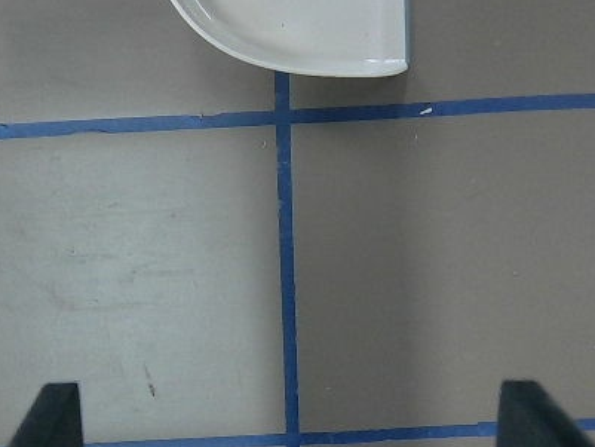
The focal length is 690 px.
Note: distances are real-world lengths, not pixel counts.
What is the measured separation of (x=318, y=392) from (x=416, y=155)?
7.26 inches

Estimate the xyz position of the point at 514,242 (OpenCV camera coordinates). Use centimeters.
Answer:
(15.0, 1.3, 49.8)

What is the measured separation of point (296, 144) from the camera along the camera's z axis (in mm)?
472

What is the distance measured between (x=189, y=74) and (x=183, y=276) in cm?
13.9

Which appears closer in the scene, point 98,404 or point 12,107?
point 12,107

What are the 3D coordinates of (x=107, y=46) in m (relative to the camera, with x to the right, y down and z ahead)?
(-0.125, -0.117, 0.449)

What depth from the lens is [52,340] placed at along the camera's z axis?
19.12 inches

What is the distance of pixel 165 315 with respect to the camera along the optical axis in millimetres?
488

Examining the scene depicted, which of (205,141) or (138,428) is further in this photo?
(138,428)

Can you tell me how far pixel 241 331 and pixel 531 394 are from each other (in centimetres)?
37.2

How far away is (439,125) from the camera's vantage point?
1.566ft

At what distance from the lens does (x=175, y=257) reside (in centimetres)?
48.1

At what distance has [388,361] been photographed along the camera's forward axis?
0.509 meters

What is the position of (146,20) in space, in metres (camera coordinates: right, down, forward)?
(-0.099, -0.133, 0.448)

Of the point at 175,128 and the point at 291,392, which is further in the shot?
the point at 291,392

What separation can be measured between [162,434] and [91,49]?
279 mm

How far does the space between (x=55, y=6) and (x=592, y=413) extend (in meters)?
0.476

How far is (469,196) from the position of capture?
48.9 cm

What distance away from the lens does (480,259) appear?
498mm

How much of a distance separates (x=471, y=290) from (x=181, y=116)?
0.236 meters

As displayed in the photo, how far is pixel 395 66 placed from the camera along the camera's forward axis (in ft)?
1.491
